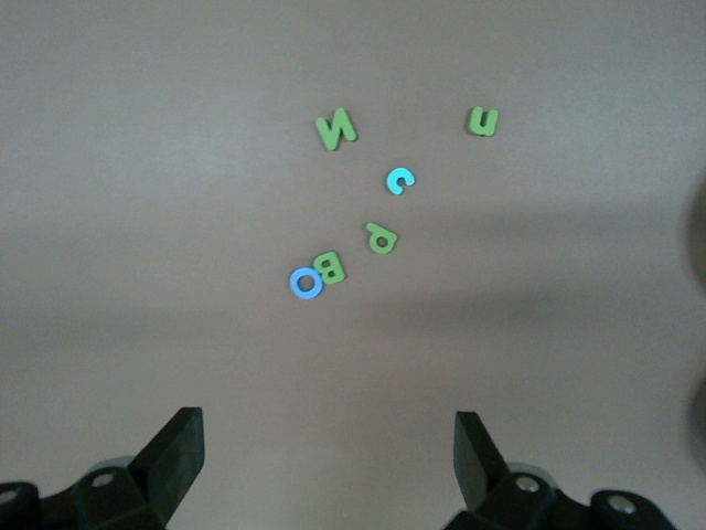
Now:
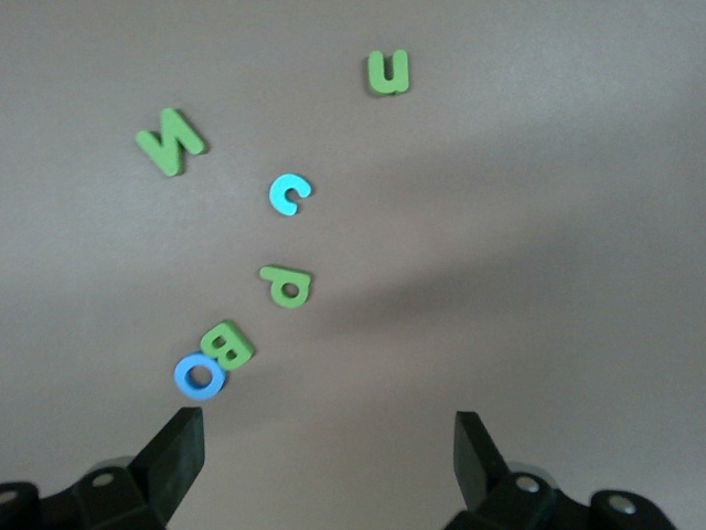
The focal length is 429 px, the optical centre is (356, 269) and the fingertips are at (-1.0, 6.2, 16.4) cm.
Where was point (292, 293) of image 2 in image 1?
[382, 244]
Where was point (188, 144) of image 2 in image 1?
[346, 133]
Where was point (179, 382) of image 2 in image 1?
[292, 283]
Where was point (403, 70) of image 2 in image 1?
[492, 122]
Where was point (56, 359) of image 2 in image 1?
[216, 247]
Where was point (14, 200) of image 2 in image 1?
[225, 140]
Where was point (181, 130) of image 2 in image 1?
[345, 124]
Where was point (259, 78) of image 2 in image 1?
[401, 104]
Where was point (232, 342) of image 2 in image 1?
[334, 266]
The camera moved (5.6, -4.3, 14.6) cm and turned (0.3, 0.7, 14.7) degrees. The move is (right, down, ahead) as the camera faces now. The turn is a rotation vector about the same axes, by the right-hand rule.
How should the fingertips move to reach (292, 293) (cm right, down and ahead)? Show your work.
Same point in image 1: (382, 244)
Lens distortion: small
With the camera's turn undone = (382, 244) rotated by (-0.3, -0.7, -14.7) degrees = (370, 241)
Parallax in x = 370 - 292 = 78 px
Pixels from centre = 370 - 356 = 14 px
Depth = (focal length * move right - pixels from centre * move ahead) / parallax = (429 * 5.6 - 14 * 14.6) / 78 = (2402.4 - 204.4) / 78 = 2198 / 78 = 28.2 cm
Right of the camera = (x - centre x) * depth / focal length = (292 - 356) * 28.2 / 429 = -4.2 cm
Down from the camera = (y - centre y) * depth / focal length = (293 - 269) * 28.2 / 429 = 1.6 cm
From the fingertips = (right, down, depth) - fingertips = (-4.2, 1.6, 28.2) - (-1.0, 6.2, 16.4) = (-3.2, -4.6, 11.8) cm
Between the fingers? no
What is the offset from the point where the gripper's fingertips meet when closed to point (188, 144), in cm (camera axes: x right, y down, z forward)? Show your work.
Same point in image 1: (346, 133)
Lens distortion: small
With the camera's turn undone = (346, 133) rotated by (-0.3, -0.7, -14.7) degrees = (307, 143)
Parallax in x = 307 - 188 = 119 px
Pixels from centre = 307 - 356 = -49 px
Depth = (focal length * move right - pixels from centre * move ahead) / parallax = (429 * 5.6 - (-49) * 14.6) / 119 = (2402.4 - (-715.4)) / 119 = 3117.8 / 119 = 26.2 cm
Right of the camera ~ -10.4 cm
Down from the camera ~ -7.7 cm
From the fingertips = (right, down, depth) - fingertips = (-10.4, -7.7, 26.2) - (-1.0, 6.2, 16.4) = (-9.4, -13.9, 9.8) cm
Between the fingers? no
